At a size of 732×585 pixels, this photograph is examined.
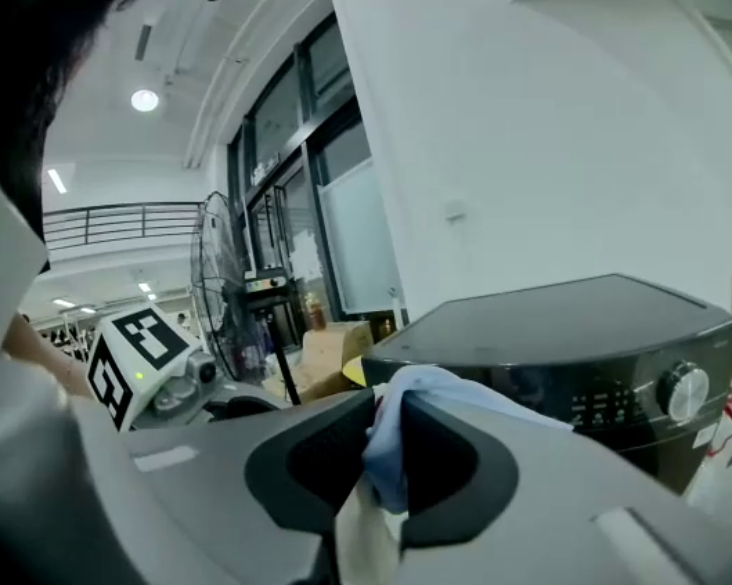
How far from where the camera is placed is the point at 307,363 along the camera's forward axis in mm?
1530

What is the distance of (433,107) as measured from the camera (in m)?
0.824

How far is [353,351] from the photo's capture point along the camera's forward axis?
4.544 feet

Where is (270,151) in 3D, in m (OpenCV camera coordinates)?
(-1.426, -2.022, 2.602)

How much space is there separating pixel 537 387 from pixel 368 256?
62.37 inches

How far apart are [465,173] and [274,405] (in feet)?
3.478

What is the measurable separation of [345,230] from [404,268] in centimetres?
93.1

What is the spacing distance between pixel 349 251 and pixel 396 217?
820 millimetres

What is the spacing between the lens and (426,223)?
39.01 inches

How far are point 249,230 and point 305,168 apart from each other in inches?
64.19

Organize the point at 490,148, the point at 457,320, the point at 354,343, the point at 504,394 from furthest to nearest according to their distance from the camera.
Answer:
the point at 354,343, the point at 490,148, the point at 457,320, the point at 504,394

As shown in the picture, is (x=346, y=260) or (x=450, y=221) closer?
(x=450, y=221)

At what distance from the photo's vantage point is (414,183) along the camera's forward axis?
991 mm

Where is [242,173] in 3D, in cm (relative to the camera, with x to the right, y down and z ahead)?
(-221.6, -207.1, 318.5)

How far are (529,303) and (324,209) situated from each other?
1.927 meters

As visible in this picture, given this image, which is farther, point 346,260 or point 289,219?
point 289,219

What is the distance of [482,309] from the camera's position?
0.487 metres

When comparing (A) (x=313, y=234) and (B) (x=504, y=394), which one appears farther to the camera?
(A) (x=313, y=234)

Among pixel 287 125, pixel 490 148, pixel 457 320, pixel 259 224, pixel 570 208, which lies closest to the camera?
pixel 457 320

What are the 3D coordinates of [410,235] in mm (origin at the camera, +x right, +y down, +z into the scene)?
(230, -301, 1063)

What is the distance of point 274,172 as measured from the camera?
2.267 meters

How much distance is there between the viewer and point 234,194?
11.520 feet

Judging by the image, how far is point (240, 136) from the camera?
10.825 ft
